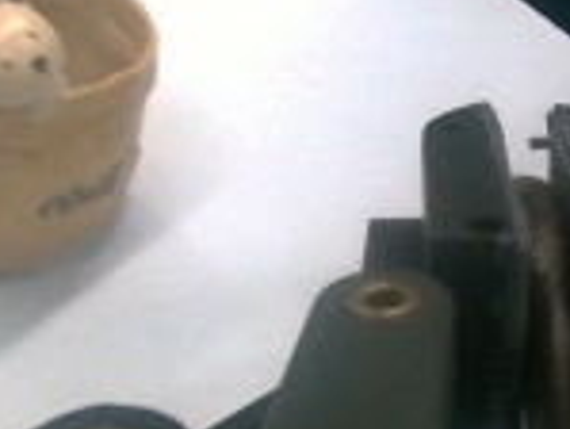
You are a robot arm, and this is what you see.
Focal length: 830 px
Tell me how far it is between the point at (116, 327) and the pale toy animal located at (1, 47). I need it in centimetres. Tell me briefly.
Somewhere around 10.8 centimeters.

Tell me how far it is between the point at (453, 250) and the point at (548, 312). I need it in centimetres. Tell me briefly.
Somewhere around 1.3 centimeters.

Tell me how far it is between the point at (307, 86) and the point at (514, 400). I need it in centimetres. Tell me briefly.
Somewhere around 34.5 centimeters.

